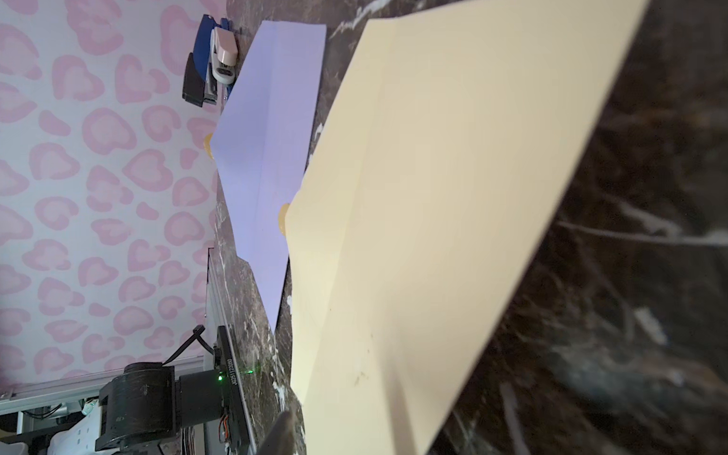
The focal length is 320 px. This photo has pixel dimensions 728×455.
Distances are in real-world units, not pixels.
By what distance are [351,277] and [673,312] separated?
11.6 cm

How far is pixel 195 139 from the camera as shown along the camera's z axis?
1.902 feet

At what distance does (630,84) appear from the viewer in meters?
0.07

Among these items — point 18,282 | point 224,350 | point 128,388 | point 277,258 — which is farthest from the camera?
point 18,282

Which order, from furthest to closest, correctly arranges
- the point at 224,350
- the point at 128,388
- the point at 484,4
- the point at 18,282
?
the point at 18,282 → the point at 224,350 → the point at 128,388 → the point at 484,4

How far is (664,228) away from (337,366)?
147mm

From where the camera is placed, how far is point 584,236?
0.08 meters

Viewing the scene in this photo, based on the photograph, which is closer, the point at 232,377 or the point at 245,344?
the point at 245,344

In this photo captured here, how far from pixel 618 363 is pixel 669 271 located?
0.068ft

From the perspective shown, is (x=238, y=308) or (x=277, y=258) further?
(x=238, y=308)

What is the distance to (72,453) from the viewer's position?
1.201 ft

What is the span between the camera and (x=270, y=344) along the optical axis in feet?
0.95

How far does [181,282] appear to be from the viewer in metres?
0.67

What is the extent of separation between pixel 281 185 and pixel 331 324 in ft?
0.42

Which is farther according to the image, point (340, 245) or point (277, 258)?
point (277, 258)

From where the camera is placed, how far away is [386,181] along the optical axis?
0.13 meters

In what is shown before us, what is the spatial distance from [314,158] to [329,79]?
0.04m

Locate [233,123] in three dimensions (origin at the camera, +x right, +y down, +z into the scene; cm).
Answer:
(-12.7, -9.4, 31.0)

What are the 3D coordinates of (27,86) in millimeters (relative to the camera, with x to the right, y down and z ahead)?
(-486, -189, 451)

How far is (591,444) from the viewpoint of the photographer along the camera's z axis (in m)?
0.07

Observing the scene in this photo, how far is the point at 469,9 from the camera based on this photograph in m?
0.10

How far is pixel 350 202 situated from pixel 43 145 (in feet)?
1.96

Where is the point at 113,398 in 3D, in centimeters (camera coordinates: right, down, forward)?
(-29.7, 18.9, 35.2)
